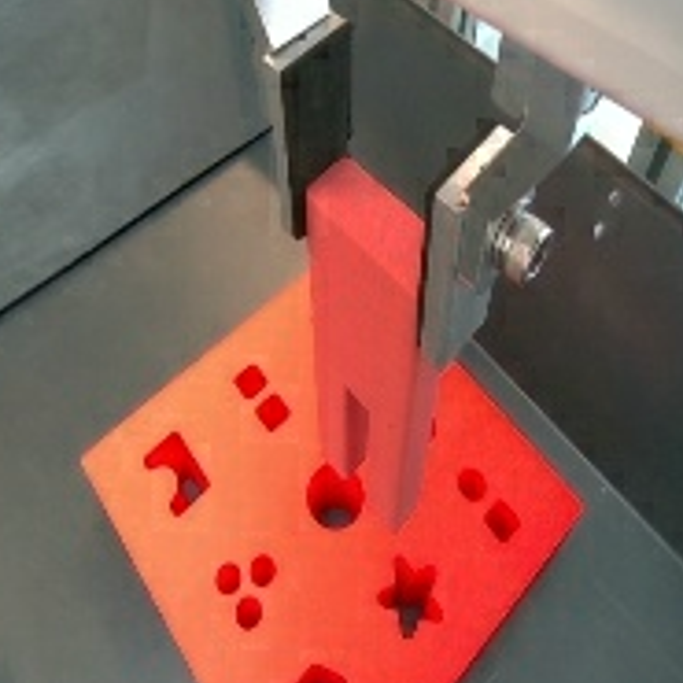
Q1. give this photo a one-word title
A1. insertion

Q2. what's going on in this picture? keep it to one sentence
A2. a metal gripper is holding a pinkish-red block with a notched end above a red-orange board that has holes of different shapes cut into it.

Q3. the depth at the surface at column 193, row 145 in cm?
A3. 56.0 cm

Q4. From where this photo was taken, how far away is the red board at column 293, row 633 in cm?
A4. 31.7 cm

Q5. What's the distance to the surface at column 614, row 304 from the camera position in cm?
A5. 38.6 cm

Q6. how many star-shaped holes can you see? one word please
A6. one

